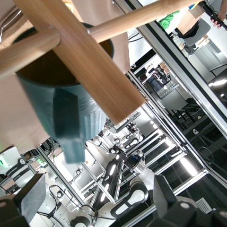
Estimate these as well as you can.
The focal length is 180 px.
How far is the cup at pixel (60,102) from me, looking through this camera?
about 0.13 m

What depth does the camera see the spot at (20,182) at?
about 1.09 m

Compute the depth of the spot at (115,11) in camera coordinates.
about 0.61 m

